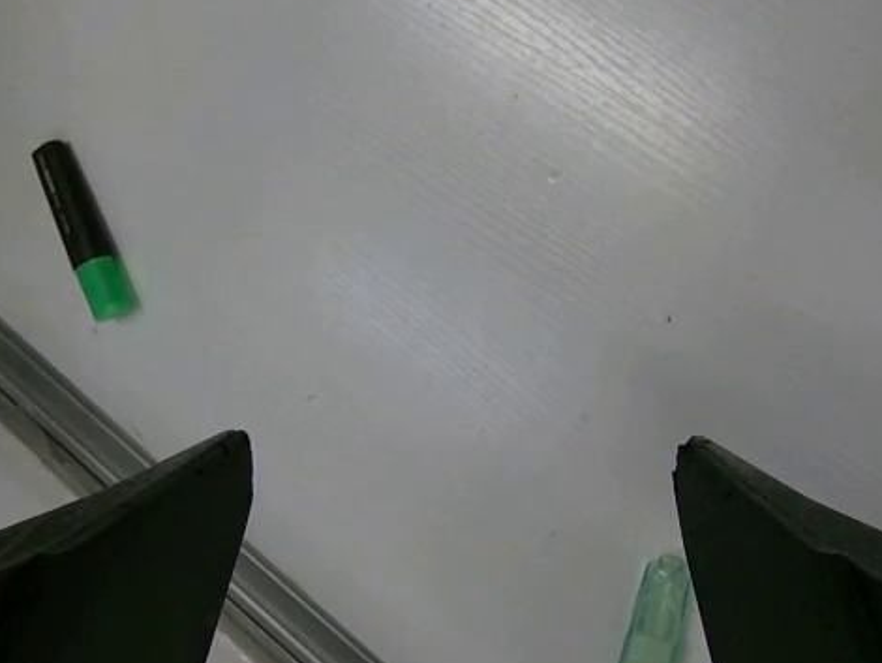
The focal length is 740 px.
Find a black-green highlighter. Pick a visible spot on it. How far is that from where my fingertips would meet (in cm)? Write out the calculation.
Where the fingertips would meet: at (460, 450), depth: about 14.9 cm
Black-green highlighter: at (87, 239), depth: about 41.7 cm
Forward = object depth - fingertip depth = 41.7 - 14.9 = 26.8 cm
Right of the fingertips: about -22.4 cm
Down from the fingertips: about -8.5 cm
Distance = sqrt(forward^2 + right^2 + down^2) = sqrt(26.8^2 + (-22.4)^2 + (-8.5)^2) = 35.9 cm
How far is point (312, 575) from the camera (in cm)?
42.2
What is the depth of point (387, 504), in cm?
38.9
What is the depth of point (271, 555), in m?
0.431
